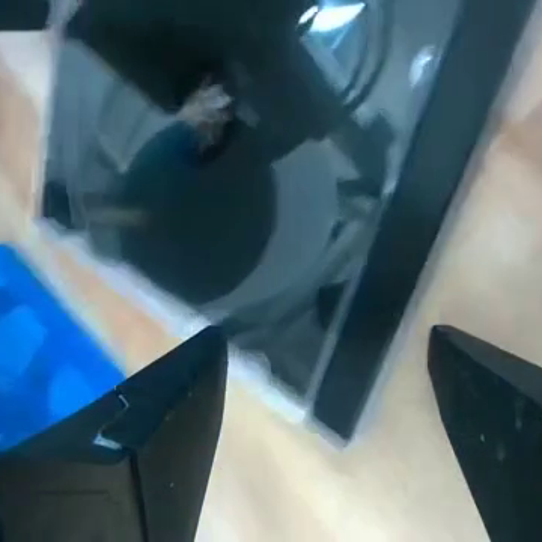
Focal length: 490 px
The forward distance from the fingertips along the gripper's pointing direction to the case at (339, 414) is 15 mm.
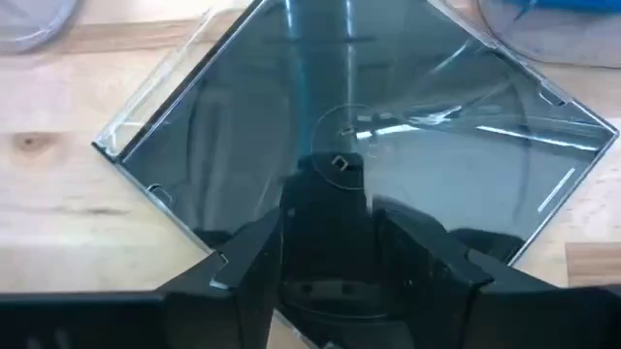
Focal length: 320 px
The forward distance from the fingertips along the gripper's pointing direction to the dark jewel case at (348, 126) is 25 mm.
